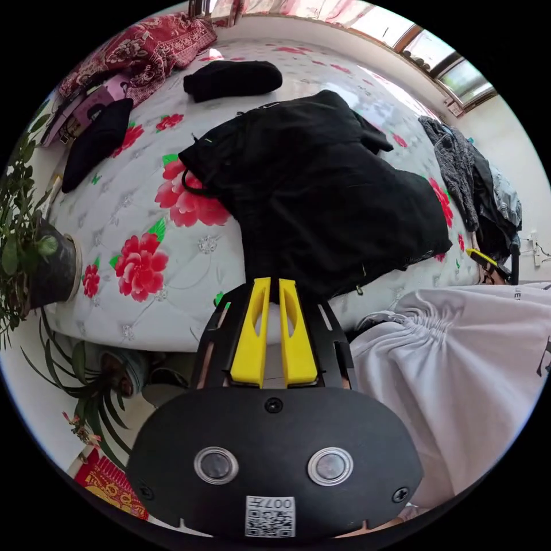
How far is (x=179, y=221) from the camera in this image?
0.758 feet

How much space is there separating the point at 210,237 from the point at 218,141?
0.194 m

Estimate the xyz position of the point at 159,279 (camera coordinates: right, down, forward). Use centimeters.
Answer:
(-19.2, 0.0, 22.2)

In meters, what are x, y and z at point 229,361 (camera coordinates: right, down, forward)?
(-0.021, 0.036, 0.065)

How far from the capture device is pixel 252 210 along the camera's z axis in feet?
0.761

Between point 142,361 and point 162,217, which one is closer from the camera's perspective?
point 162,217

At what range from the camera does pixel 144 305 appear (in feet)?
0.702

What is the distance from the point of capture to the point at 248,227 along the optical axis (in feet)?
0.770

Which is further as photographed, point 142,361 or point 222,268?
point 142,361

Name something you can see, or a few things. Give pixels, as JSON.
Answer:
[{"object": "rolled dark garment", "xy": [232, 80]}, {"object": "dark red patterned blanket", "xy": [144, 49]}, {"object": "potted plant", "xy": [34, 259]}]

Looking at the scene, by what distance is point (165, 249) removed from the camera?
22.6 cm

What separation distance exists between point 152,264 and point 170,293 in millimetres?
61

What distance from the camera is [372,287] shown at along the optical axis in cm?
27.3

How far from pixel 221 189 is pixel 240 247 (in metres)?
0.104

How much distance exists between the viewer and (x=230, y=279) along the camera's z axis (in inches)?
9.35

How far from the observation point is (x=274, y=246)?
0.231m

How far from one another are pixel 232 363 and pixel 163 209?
0.290 meters
